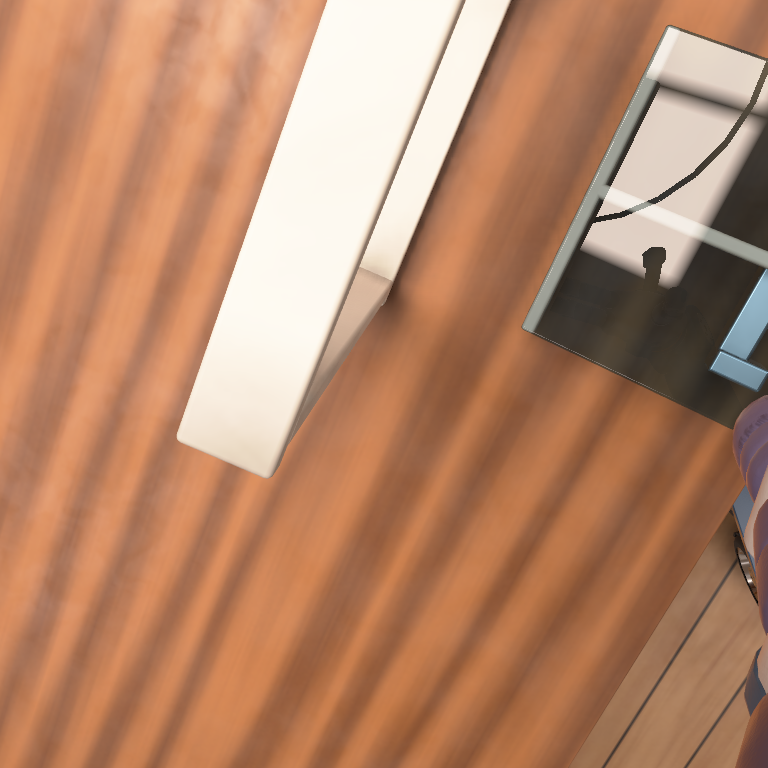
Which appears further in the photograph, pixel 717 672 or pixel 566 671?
pixel 717 672

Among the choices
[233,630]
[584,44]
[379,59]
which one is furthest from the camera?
[233,630]

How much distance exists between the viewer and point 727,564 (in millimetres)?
1322

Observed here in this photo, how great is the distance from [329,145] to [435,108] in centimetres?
28.2

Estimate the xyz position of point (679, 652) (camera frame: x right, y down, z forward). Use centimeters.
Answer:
(56.4, 51.2, 138.0)

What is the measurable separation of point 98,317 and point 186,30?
7.58 inches

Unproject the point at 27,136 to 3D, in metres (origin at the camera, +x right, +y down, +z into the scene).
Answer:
(-0.229, -0.159, 0.465)

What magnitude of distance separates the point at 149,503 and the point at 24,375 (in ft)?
0.41

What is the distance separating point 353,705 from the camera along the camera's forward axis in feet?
1.82

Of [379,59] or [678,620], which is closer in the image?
[379,59]

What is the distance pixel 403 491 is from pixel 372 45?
14.75 inches

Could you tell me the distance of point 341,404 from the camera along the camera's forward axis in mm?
491

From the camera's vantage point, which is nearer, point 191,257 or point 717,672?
point 191,257

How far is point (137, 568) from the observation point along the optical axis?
0.54 metres

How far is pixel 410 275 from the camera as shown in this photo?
18.21 inches

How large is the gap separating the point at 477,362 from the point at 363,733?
309mm

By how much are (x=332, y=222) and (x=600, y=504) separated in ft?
1.23

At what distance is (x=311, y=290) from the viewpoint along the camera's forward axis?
17.7 centimetres

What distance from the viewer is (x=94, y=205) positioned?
1.549ft

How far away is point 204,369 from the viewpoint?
18.5 cm

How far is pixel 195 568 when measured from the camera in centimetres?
53.8

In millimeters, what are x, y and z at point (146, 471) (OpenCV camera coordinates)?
(-171, 63, 520)

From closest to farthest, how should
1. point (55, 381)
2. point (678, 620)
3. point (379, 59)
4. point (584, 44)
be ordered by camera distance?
point (379, 59) → point (584, 44) → point (55, 381) → point (678, 620)
